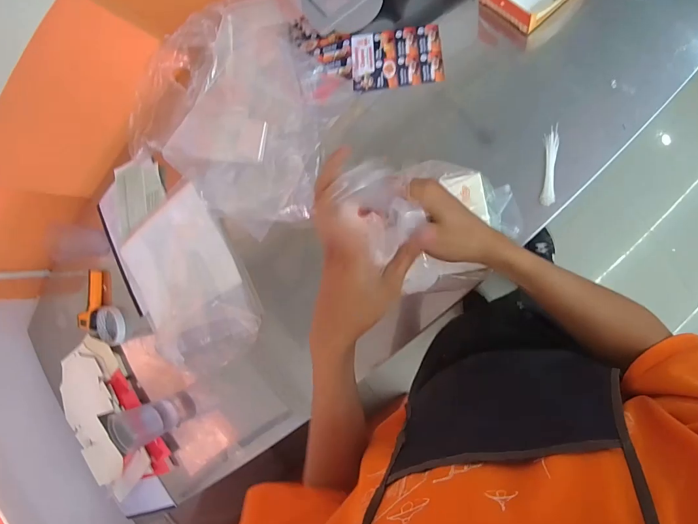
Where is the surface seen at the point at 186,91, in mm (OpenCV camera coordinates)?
(-328, -325, 699)

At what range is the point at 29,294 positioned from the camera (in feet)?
3.292

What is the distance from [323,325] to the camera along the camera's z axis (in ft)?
1.169

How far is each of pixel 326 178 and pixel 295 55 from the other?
1.278 ft

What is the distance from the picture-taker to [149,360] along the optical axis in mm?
790

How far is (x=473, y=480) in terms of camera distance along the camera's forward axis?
8.81 inches

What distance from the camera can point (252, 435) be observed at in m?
0.712

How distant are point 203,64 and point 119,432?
0.740 m

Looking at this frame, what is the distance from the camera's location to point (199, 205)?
2.248 ft

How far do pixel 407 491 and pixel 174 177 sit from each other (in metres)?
0.688

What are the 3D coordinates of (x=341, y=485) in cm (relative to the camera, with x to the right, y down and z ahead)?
(-1.3, 23.0, 37.2)

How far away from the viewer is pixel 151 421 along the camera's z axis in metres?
0.697

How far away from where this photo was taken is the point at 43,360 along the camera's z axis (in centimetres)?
93.8

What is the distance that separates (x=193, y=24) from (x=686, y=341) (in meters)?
0.867

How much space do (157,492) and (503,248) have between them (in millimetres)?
965

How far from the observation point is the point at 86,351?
825 millimetres

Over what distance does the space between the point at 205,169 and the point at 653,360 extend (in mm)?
713

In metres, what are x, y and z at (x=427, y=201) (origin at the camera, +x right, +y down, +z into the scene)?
(0.072, -0.055, 0.364)
